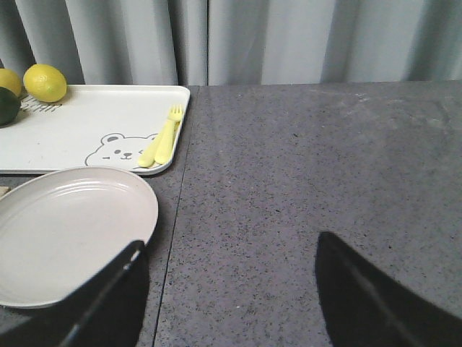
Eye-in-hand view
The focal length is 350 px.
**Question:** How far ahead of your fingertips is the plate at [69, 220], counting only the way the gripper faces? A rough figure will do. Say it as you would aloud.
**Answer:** Twenty-eight centimetres

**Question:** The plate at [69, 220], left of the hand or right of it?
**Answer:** Left

